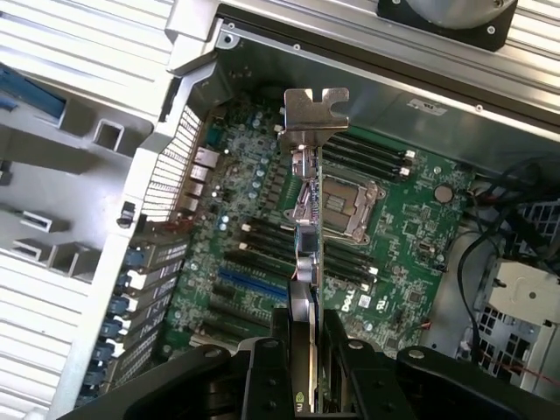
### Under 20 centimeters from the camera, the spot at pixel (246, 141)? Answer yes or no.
no

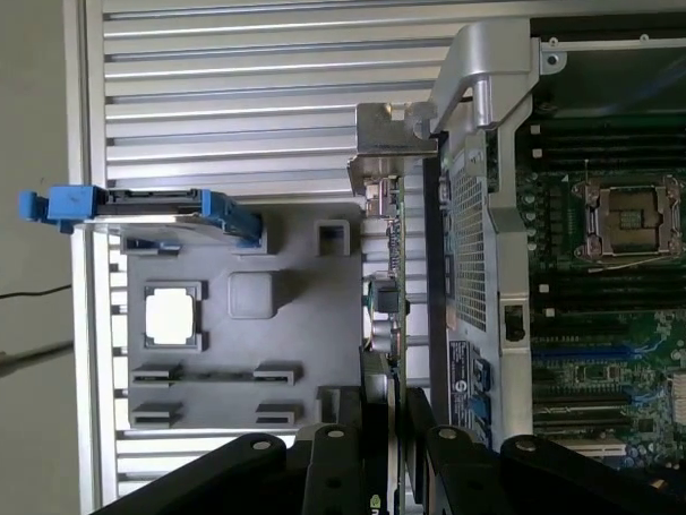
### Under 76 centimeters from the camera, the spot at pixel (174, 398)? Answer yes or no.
yes

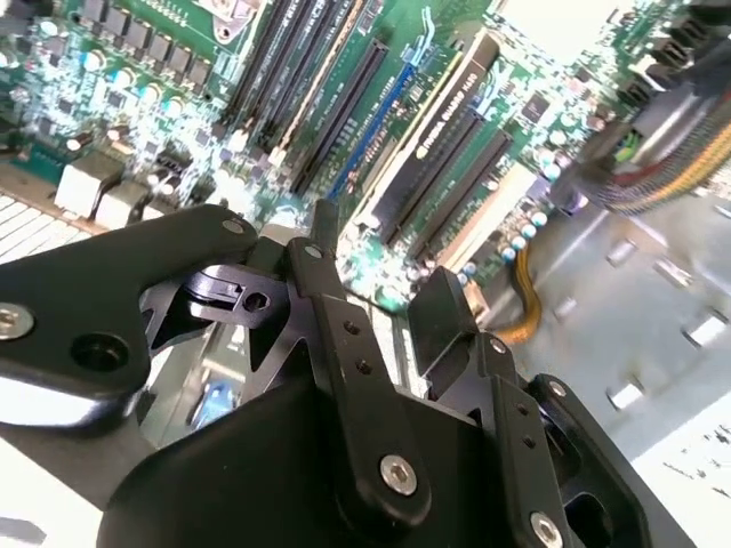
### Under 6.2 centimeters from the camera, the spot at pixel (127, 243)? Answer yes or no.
no

